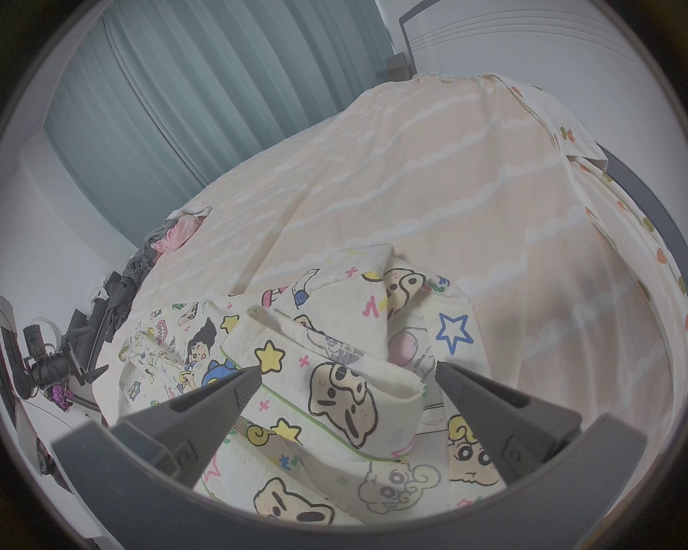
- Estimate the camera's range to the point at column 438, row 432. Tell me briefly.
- From where the picture was taken, the point at column 438, row 432 is about 3.1in away.
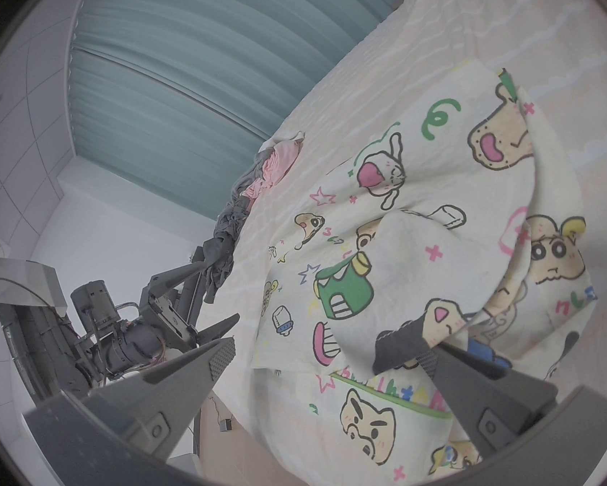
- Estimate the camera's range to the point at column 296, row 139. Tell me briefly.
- From where the picture was taken, the point at column 296, row 139 is about 21.8in away.
